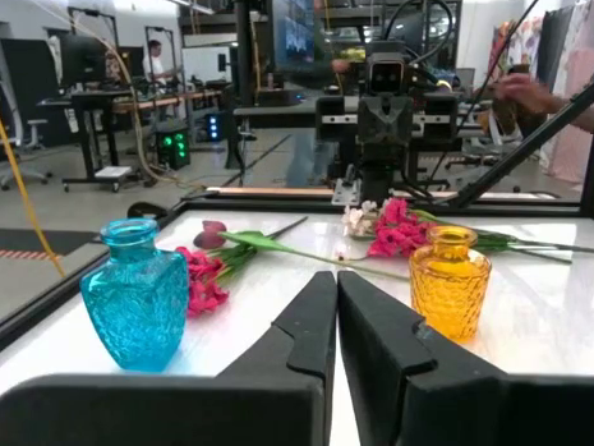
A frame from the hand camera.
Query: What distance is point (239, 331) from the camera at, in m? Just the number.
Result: 0.393
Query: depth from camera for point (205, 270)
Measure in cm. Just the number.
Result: 45.7
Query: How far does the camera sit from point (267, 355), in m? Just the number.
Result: 0.064
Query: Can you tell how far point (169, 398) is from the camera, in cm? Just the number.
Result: 3.4
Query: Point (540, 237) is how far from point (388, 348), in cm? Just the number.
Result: 63.6
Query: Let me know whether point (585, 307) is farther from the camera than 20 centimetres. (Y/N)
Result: Y
